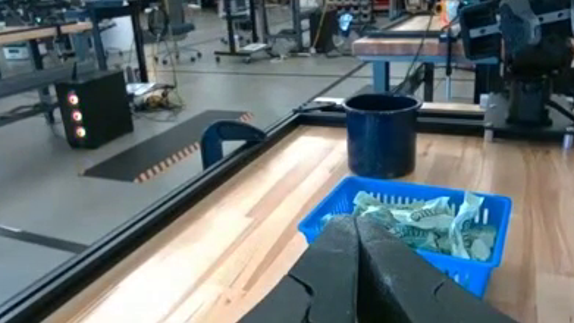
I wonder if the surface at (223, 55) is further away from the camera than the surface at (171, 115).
Yes.
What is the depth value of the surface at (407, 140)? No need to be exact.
0.6 m.
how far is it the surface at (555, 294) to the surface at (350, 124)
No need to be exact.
0.3 m.
